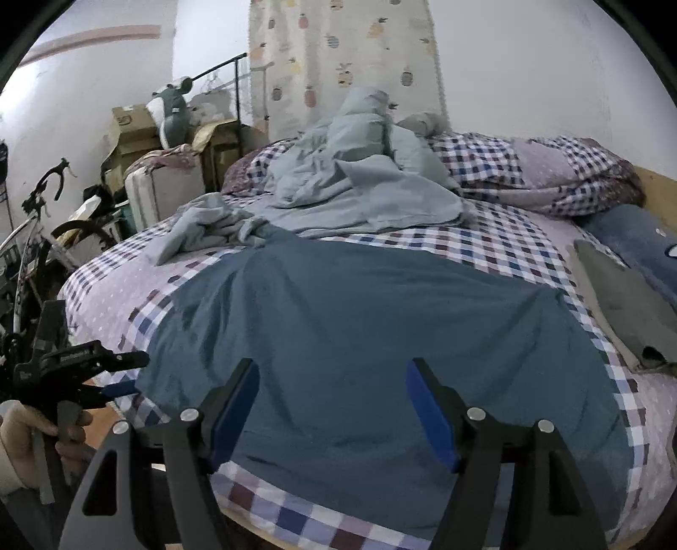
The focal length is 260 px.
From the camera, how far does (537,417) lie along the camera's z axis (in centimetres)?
14.6

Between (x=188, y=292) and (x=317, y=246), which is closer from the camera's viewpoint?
(x=188, y=292)

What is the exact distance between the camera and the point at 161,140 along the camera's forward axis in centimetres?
114.5

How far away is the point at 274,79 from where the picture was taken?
1.211 meters

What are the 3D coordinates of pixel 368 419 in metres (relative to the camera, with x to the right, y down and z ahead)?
(0.026, 0.094, 0.177)

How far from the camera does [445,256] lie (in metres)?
0.420

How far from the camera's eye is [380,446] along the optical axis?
6.29 inches

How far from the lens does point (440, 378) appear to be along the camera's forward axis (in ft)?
0.633

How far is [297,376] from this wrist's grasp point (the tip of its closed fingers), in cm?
9.9

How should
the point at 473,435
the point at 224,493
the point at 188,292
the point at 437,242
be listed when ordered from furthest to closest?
the point at 437,242, the point at 188,292, the point at 224,493, the point at 473,435

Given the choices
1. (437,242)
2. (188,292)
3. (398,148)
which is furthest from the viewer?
(398,148)

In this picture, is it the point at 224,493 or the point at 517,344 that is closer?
the point at 224,493

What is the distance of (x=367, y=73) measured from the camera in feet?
3.410

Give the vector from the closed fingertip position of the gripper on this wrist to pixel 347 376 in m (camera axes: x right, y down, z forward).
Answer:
(0.010, 0.033, 0.081)

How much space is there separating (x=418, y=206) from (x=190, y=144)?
1499 millimetres

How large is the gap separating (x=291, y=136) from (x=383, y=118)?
978 mm

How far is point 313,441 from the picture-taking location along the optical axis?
0.171m

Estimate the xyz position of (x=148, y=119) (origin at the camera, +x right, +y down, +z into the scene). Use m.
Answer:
(-1.226, -1.148, 1.095)

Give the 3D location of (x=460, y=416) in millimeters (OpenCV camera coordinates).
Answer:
(40, 39, 69)

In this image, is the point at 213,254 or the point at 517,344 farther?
the point at 213,254

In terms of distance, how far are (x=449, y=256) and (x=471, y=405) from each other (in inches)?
11.92

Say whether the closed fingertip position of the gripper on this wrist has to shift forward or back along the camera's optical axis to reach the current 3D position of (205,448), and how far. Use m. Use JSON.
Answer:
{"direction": "back", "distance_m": 0.071}

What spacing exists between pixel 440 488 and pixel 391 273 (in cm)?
25.0

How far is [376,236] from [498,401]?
1.346 feet

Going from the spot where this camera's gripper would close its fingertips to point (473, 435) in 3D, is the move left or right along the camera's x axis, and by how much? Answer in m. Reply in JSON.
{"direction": "right", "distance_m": 0.040}

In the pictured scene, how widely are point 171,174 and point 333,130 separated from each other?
3.140 feet

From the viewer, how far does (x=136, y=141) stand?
1.086 metres
